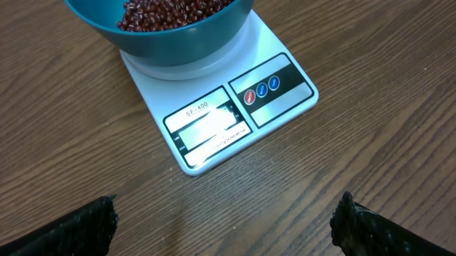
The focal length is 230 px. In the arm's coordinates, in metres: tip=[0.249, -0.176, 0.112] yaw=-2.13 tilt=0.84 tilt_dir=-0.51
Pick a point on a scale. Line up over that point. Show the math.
Scale: at (222, 99)
Spot straight below the gripper: (234, 216)
Offset right in the image ~ -0.012 m
Offset up in the image ~ 0.107 m
Image right, in the arm's axes = (cos(yaw), sin(yaw)) = (cos(-2.13), sin(-2.13)) = (-0.531, -0.848)
Image up, in the arm's axes = (-sin(yaw), cos(yaw)) = (0.848, -0.531)
Move = offset right * image right + offset up * image up = -0.012 * (-0.531, -0.848) + 0.107 * (0.848, -0.531) = (0.097, -0.047) m
New position = tip + move = (0.249, -0.176) + (0.097, -0.047) = (0.346, -0.223) m
Length of the move = sqrt(0.097**2 + (-0.047)**2) = 0.108 m
Lined up to begin with (within 0.02 m)? 0.108 >= 0.02, so no
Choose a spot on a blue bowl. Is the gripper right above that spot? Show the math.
Blue bowl: at (176, 46)
Spot straight below the gripper: (234, 216)
Offset right in the image ~ -0.041 m
Offset up in the image ~ 0.116 m
Image right, in the arm's axes = (cos(yaw), sin(yaw)) = (cos(-2.13), sin(-2.13)) = (-0.531, -0.848)
Image up, in the arm's axes = (-sin(yaw), cos(yaw)) = (0.848, -0.531)
Move = offset right * image right + offset up * image up = -0.041 * (-0.531, -0.848) + 0.116 * (0.848, -0.531) = (0.120, -0.027) m
New position = tip + move = (0.249, -0.176) + (0.120, -0.027) = (0.369, -0.203) m
Length of the move = sqrt(0.120**2 + (-0.027)**2) = 0.123 m
Lined up (within 0.02 m)? 0.123 >= 0.02, so no
